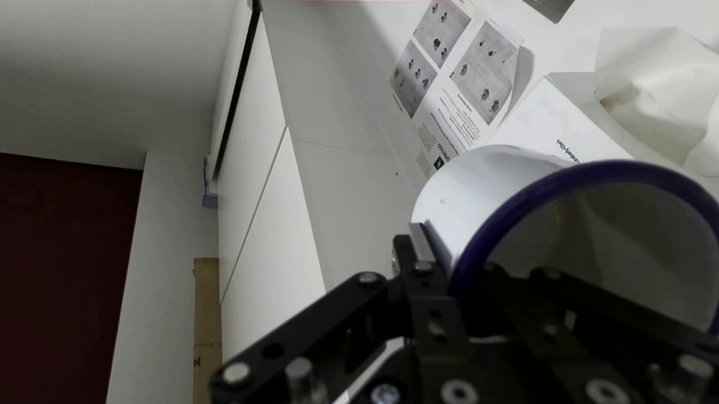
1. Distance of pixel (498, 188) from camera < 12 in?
Yes.
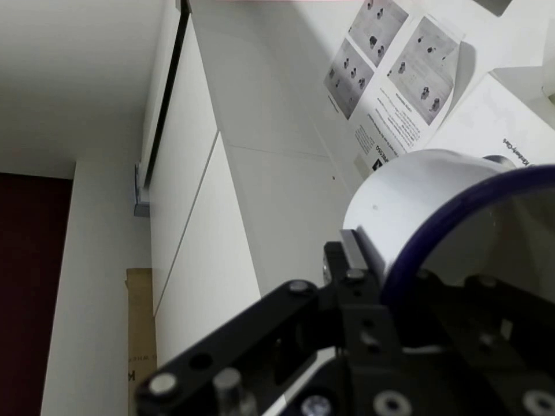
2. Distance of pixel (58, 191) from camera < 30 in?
No.
